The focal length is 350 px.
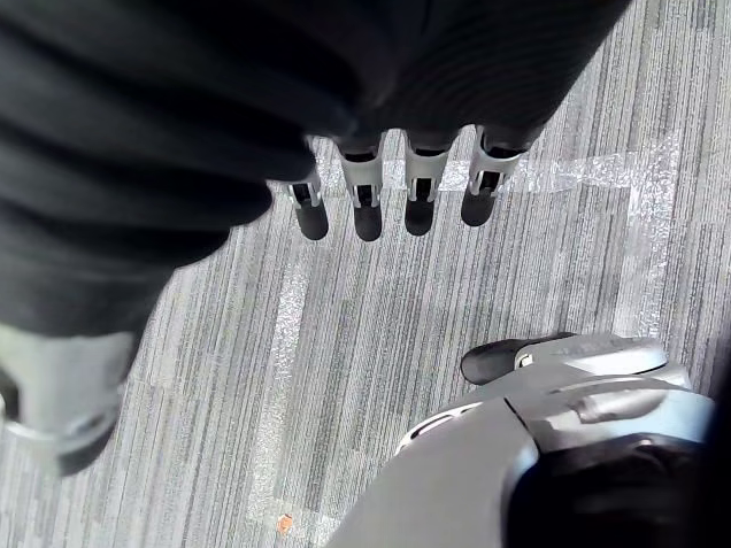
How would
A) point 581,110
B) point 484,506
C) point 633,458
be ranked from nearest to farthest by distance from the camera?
point 484,506 < point 633,458 < point 581,110

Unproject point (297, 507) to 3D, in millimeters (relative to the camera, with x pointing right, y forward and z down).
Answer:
(-122, 599, 416)

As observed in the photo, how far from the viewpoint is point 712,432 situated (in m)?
0.134

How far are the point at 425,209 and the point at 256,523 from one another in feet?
2.301

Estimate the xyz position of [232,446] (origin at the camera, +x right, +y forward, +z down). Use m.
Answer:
(-0.252, 0.639, 0.327)

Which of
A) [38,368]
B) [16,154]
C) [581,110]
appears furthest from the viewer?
[581,110]

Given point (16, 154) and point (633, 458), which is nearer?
point (16, 154)

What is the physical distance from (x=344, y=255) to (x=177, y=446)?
0.505 m

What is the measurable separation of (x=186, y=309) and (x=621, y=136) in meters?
0.814

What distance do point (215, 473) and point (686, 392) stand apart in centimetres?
73.1

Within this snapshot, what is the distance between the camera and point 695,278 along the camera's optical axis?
50.2 cm

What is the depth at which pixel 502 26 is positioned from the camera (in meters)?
0.064

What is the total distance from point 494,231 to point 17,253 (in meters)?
0.579

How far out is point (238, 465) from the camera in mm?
632

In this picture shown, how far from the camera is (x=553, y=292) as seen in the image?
54.0 cm

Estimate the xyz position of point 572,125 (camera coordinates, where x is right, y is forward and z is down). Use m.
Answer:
(0.322, 0.558, -0.230)

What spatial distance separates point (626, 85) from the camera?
54.6 centimetres

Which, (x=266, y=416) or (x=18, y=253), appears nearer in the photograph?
(x=18, y=253)

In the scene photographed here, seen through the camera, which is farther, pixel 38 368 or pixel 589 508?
pixel 589 508

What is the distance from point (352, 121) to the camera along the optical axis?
0.071 m

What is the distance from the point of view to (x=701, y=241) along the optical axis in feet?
1.657

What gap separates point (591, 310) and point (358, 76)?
0.582m

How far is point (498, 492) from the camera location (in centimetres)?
10.2
